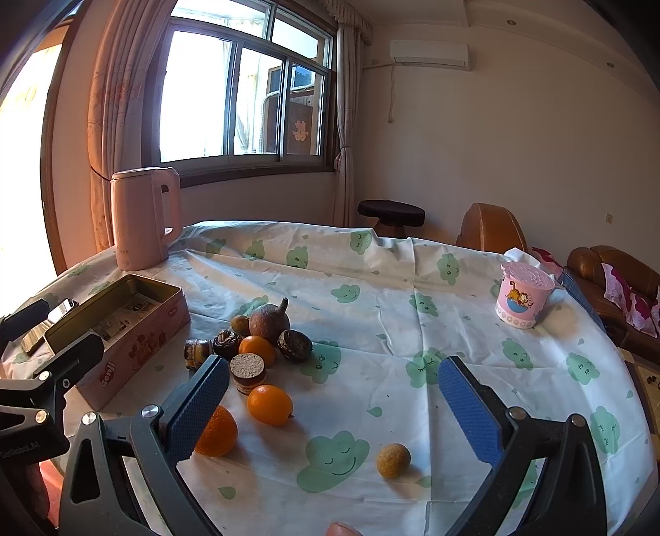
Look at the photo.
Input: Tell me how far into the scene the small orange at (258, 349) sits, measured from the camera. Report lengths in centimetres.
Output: Looks like 24.2cm.
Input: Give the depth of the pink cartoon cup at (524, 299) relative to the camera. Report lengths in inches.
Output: About 12.1in from the camera.
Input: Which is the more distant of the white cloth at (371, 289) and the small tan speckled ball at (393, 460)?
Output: I'd go with the white cloth.
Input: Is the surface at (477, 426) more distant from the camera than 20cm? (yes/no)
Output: No
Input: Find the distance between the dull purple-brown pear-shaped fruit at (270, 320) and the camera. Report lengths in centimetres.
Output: That's 26.6cm.
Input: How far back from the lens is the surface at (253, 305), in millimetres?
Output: 353mm.
